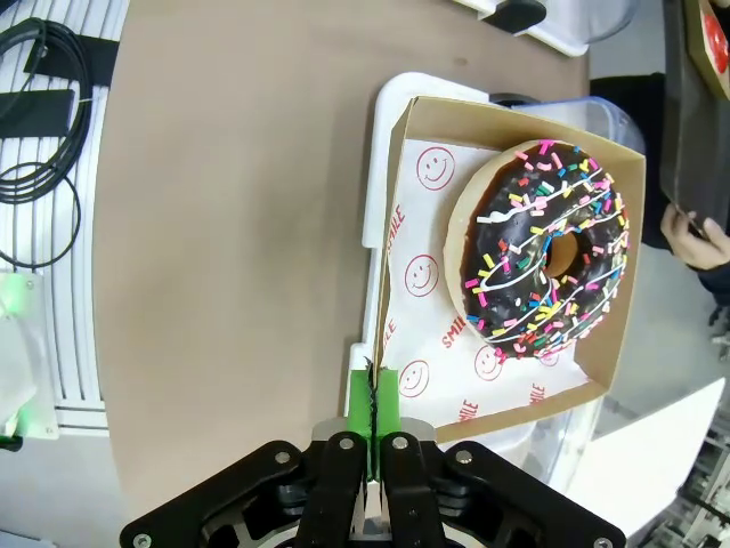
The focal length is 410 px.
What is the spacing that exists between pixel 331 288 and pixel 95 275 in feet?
0.76

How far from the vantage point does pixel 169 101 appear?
315 millimetres

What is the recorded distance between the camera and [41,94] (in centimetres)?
35.0

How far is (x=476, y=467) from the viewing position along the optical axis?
0.09m

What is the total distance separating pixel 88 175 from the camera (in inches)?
16.13

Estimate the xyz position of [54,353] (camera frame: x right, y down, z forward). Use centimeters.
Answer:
(-41.2, 9.3, 43.2)

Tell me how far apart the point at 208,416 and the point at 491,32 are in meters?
0.54

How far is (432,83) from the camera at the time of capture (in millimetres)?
378

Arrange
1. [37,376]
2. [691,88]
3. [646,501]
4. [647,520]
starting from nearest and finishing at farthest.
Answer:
[691,88]
[37,376]
[646,501]
[647,520]

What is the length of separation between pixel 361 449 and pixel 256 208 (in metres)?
0.31

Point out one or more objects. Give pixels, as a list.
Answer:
- sprinkled donut [548,265]

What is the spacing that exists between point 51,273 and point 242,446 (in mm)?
322

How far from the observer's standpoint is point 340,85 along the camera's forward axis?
1.214ft

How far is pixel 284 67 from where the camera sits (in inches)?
13.63

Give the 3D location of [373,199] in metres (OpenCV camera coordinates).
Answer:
(0.008, -0.078, 0.381)

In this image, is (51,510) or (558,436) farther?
(51,510)

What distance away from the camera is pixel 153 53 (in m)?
0.30

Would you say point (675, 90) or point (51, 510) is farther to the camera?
point (51, 510)
